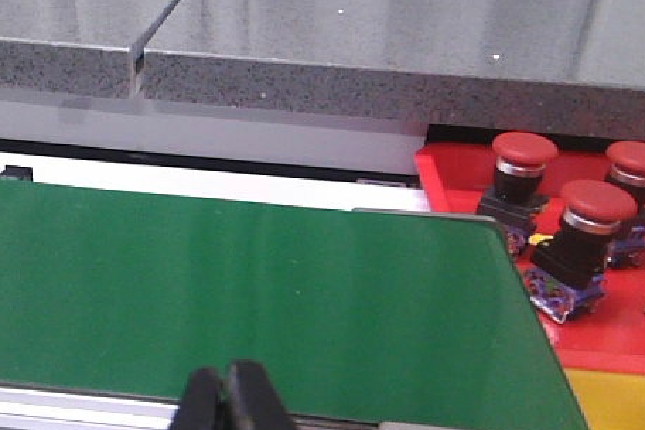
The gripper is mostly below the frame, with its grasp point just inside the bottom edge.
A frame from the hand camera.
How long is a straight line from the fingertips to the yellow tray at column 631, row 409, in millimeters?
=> 293
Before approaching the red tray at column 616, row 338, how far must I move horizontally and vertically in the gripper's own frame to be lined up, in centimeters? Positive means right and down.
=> [21.7, 12.5]
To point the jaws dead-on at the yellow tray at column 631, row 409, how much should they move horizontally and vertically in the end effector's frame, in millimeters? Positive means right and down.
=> [190, 125]
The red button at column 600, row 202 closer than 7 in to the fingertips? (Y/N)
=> N
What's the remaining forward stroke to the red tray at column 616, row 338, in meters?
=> 0.252
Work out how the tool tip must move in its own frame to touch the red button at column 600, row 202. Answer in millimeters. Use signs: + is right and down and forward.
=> [196, 46, 256]
